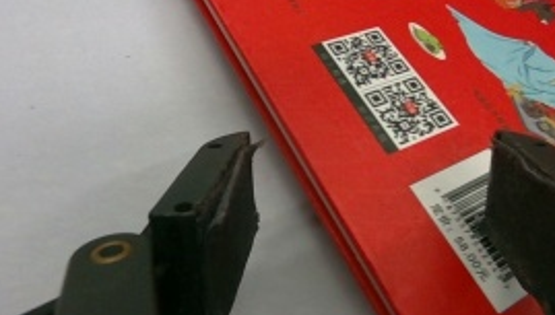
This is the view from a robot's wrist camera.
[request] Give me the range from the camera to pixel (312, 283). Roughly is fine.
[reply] 13 cm
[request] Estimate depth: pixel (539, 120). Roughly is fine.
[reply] 12 cm
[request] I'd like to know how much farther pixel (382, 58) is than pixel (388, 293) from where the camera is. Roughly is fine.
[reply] 5 cm
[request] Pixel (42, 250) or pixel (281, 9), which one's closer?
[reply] Pixel (42, 250)
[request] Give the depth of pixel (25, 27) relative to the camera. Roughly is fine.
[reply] 16 cm
